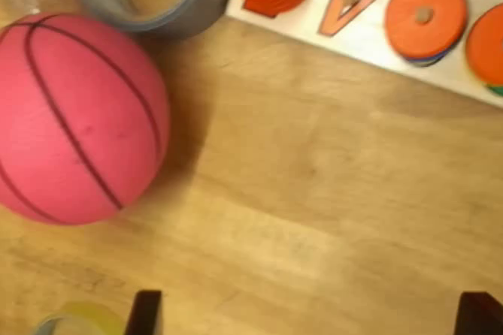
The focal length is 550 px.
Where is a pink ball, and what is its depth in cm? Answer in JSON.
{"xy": [62, 95], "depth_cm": 27.0}
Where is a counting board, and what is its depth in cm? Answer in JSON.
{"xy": [359, 40], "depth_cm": 29.8}
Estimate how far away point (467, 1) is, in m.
0.273
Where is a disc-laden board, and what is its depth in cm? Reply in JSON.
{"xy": [336, 19], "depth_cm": 29.9}
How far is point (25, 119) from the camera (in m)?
0.271
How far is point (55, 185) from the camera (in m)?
0.284
